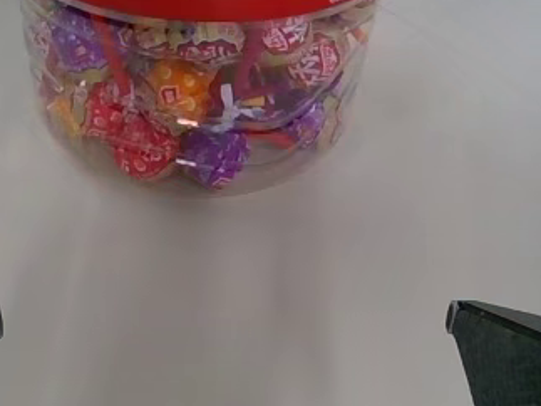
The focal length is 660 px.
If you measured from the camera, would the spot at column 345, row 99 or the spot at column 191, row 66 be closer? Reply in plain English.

Depth-wise, of the spot at column 345, row 99 and the spot at column 191, row 66, the nearer is the spot at column 191, row 66.

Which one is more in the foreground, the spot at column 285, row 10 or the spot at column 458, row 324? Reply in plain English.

Of the spot at column 285, row 10 and the spot at column 458, row 324, nearest the camera position is the spot at column 458, row 324.

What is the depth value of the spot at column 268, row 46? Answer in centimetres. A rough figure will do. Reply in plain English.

The picture puts the spot at column 268, row 46 at a depth of 20 centimeters.

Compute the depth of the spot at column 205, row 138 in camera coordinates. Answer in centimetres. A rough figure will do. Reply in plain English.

Relative to the camera, the spot at column 205, row 138 sits at a depth of 21 centimeters.

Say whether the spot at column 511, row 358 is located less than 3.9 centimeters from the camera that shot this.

nope

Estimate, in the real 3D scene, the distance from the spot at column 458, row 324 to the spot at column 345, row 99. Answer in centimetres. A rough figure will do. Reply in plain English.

The spot at column 458, row 324 and the spot at column 345, row 99 are 15 centimeters apart.

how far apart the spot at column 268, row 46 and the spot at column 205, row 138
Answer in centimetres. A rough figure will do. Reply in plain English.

In the real scene, the spot at column 268, row 46 and the spot at column 205, row 138 are separated by 4 centimeters, point to point.

